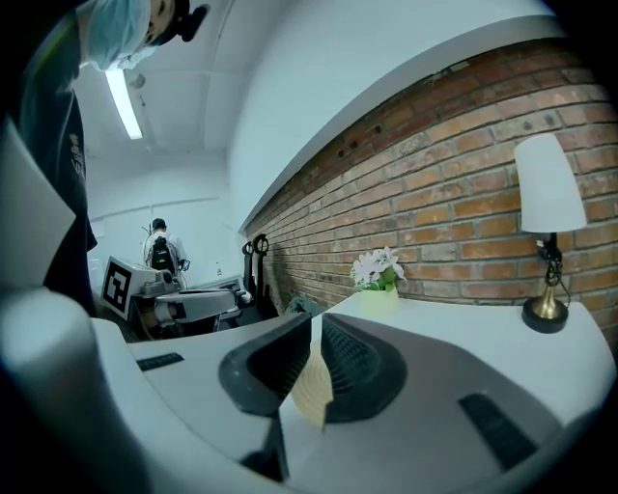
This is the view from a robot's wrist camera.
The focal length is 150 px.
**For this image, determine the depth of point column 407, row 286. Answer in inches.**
18 inches.

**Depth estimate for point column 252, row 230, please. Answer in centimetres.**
206 centimetres.

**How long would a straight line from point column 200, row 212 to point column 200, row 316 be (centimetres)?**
272 centimetres.

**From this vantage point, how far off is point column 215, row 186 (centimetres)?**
230 centimetres.

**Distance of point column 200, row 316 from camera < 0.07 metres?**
Nope.

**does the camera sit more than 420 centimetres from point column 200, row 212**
Nope.

